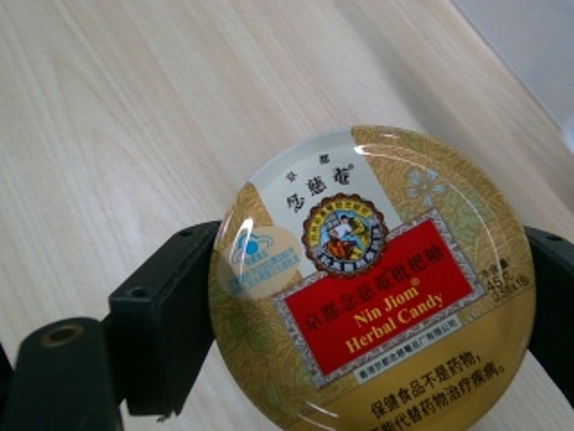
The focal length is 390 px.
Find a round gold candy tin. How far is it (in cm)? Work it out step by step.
Location: (373, 290)
Endpoints: (210, 278), (533, 278)
Apparent span = 533 − 210 = 323 px
True span ≈ 5.9 cm
Depth = focal length × true span / apparent span = 390 × 5.9 / 323 = 7.1 cm
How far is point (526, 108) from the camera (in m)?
0.162
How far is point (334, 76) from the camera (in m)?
0.167
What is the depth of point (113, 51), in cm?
17.3
